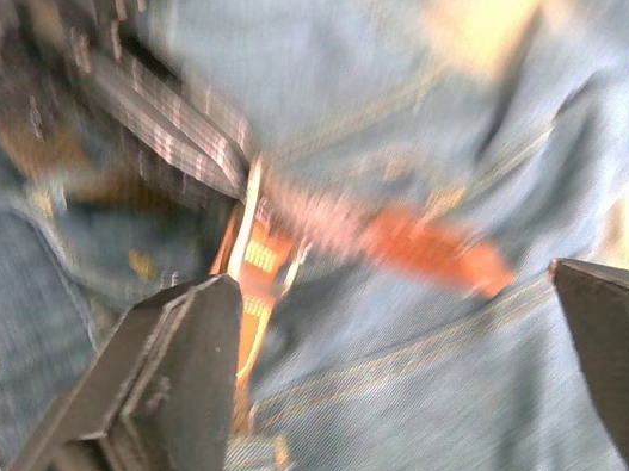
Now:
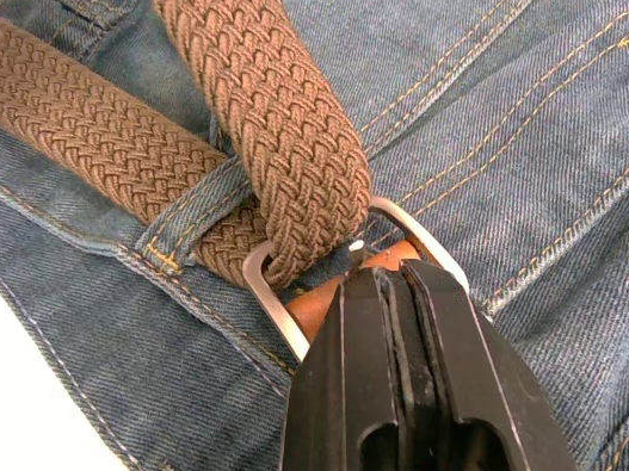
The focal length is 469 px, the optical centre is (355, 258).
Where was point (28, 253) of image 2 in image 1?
out of view
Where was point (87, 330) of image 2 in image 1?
out of view
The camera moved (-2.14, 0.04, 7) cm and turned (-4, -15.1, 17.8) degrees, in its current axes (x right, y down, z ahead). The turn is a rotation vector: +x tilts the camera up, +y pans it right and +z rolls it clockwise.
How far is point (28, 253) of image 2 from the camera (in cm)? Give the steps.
Same point in image 1: out of view, so can't triangulate
Depth by eye: about 12.7 cm
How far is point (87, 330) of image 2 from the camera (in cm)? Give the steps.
Same point in image 1: out of view, so can't triangulate
Depth by eye: about 11.5 cm
